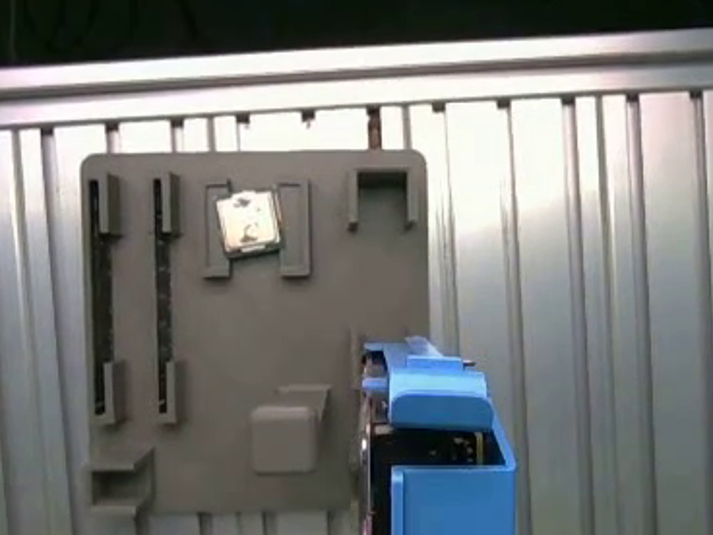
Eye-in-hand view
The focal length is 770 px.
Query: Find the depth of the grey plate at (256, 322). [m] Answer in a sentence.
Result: The depth of the grey plate at (256, 322) is 0.463 metres.
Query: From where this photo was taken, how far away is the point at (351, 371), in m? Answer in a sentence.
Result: As far as I can tell, the point at (351, 371) is 0.462 metres from the camera.
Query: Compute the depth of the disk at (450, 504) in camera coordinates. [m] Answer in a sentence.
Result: The distance between the lens and the disk at (450, 504) is 0.117 metres.
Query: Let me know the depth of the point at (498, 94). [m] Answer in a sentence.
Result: The distance between the lens and the point at (498, 94) is 0.475 metres.
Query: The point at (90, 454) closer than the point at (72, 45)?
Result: yes
